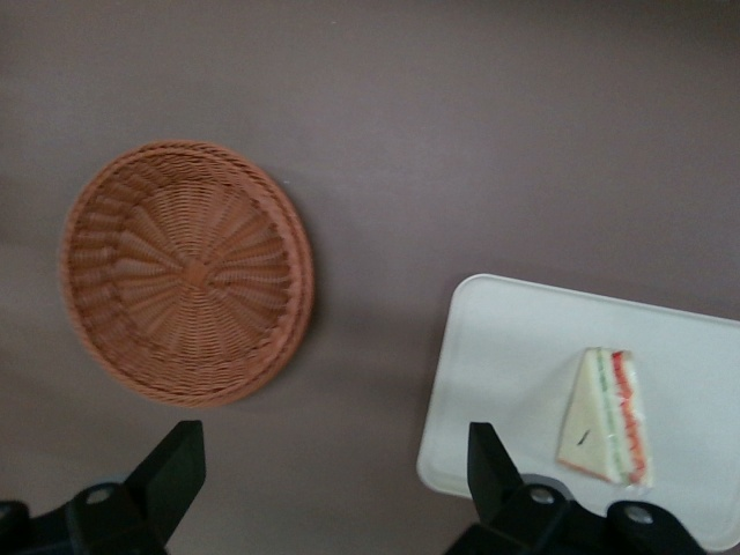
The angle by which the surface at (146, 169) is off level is 60°.
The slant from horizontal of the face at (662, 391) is 0°.
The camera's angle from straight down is 8°.
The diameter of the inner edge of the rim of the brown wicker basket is 273 mm.
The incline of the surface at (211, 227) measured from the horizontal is 2°.
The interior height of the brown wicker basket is 44 mm.
